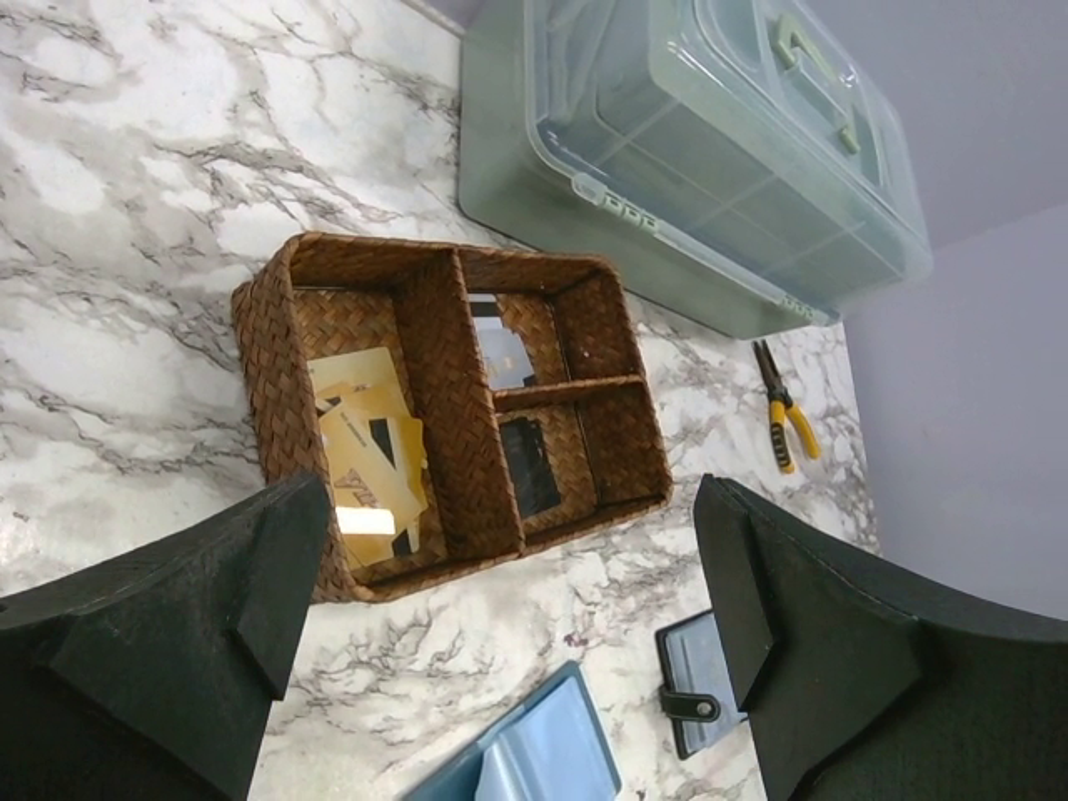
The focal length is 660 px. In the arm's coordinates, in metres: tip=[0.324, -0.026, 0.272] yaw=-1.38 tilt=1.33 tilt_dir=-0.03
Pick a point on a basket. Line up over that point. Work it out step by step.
Basket: pixel (331, 296)
Going straight down, the gripper lands at: (191, 583)
Offset right in the image ≈ 0.049 m
Offset up in the image ≈ 0.183 m
Image right, in the arm's axes = (cos(yaw), sin(yaw)) = (cos(-1.38), sin(-1.38)) = (0.190, -0.982)
Image up, in the arm's axes = (-sin(yaw), cos(yaw)) = (0.982, 0.190)
Move = offset right × image right + offset up × image up = 0.049 × (0.190, -0.982) + 0.183 × (0.982, 0.190) = (0.189, -0.013) m
Goal = tip + move = (0.324, -0.026) + (0.189, -0.013) = (0.513, -0.039) m
Distance to move = √(0.189² + (-0.013)²) = 0.189 m
Already lined up (within 0.02 m)? 0.189 ≥ 0.02, so no
